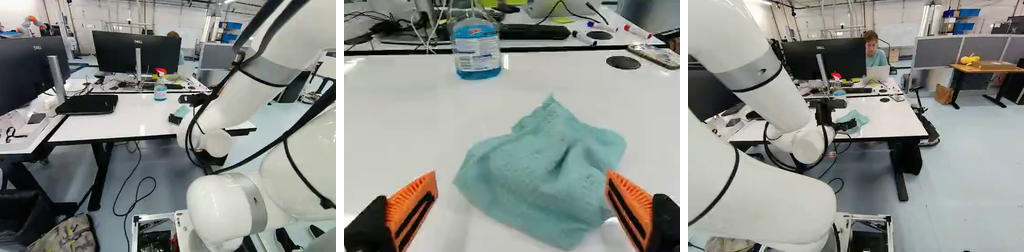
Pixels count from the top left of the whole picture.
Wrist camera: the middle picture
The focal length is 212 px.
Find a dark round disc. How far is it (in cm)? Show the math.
Position in the image: (623, 63)
Opposite edges: (606, 60), (641, 65)
Apparent span = √((641 − 606)² + (65 − 60)²) = 35 px
True span ≈ 9.2 cm
Distance = focal length × true span ÷ apparent span = 212 × 9.2 ÷ 35 = 55.7 cm
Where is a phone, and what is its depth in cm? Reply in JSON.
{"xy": [659, 54], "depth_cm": 60.3}
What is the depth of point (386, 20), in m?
0.677
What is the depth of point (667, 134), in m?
0.355
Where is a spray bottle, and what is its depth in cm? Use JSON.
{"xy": [476, 24], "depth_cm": 44.1}
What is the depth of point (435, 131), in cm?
36.0
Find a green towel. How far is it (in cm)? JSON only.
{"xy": [542, 166], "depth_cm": 24.4}
